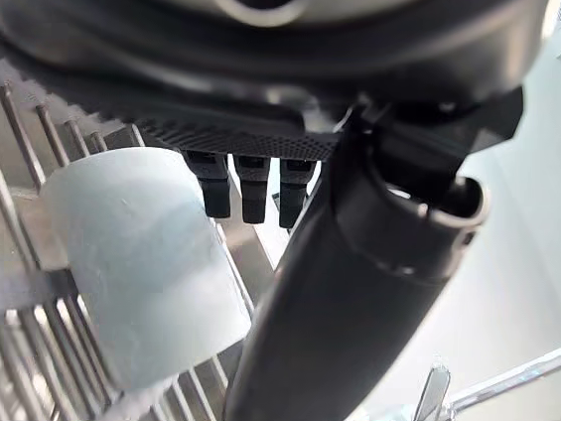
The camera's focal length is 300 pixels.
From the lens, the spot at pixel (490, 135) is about 2.3 inches away.
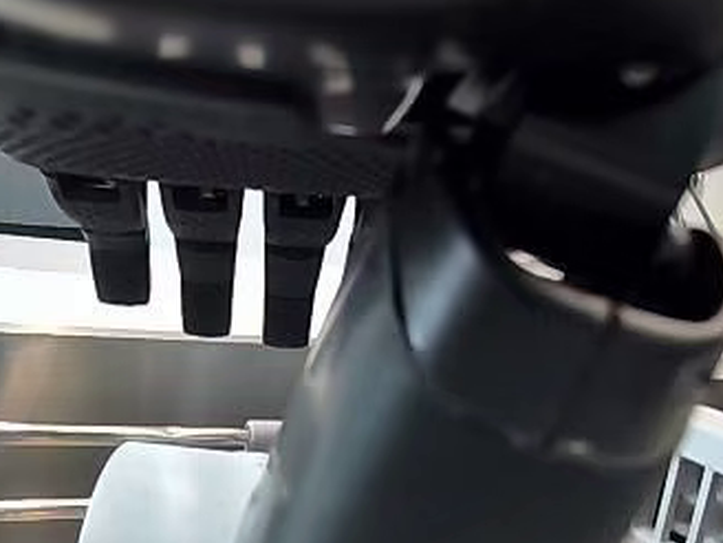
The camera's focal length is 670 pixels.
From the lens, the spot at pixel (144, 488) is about 6.1 inches away.
